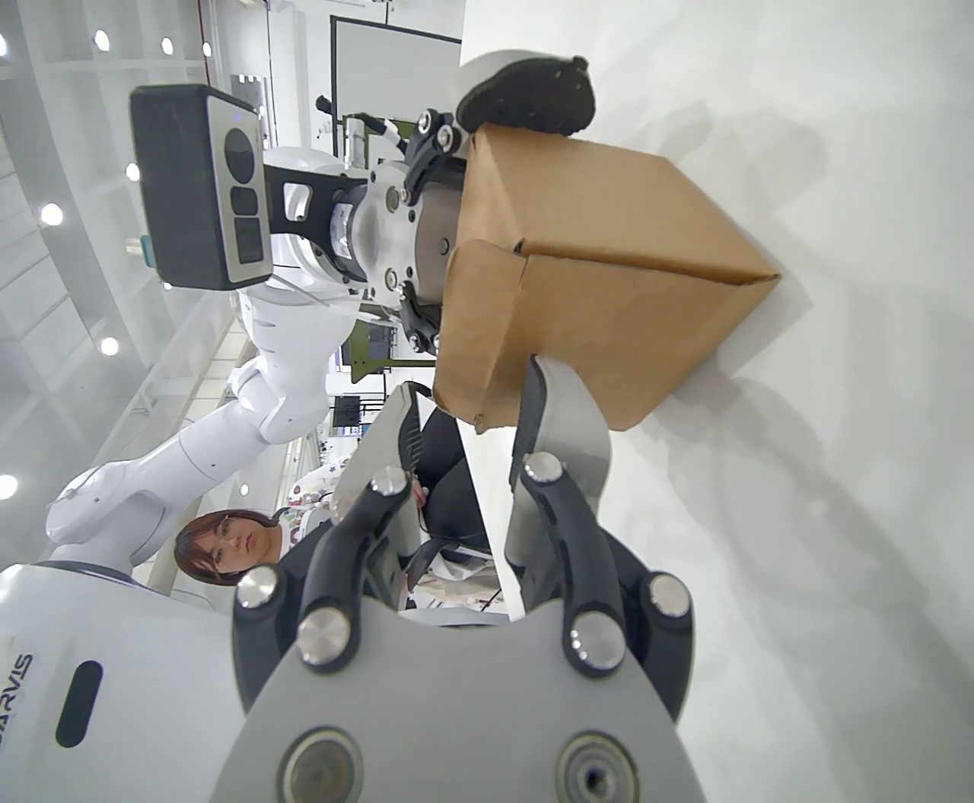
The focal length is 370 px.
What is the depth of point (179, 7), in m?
4.19
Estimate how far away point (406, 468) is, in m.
0.10
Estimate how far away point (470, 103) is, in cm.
11.1
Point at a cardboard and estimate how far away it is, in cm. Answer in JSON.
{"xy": [590, 255], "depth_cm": 9.3}
